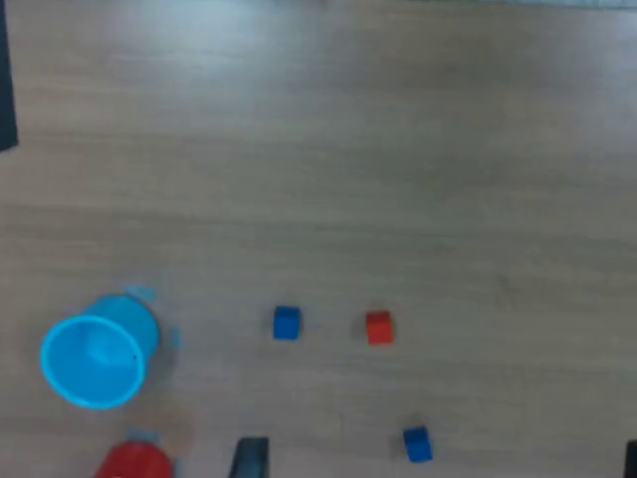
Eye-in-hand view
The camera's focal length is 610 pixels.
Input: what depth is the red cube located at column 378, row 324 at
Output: 24.0 inches
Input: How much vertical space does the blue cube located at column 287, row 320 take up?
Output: 1.2 inches
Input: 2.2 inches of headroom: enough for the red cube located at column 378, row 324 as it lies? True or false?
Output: true
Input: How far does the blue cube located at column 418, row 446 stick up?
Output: 1.0 inches
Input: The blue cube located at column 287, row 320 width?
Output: 1.0 inches
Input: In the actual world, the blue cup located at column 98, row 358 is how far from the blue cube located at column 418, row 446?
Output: 13.9 inches
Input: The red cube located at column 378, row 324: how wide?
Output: 1.0 inches
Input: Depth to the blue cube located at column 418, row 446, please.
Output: 25.8 inches
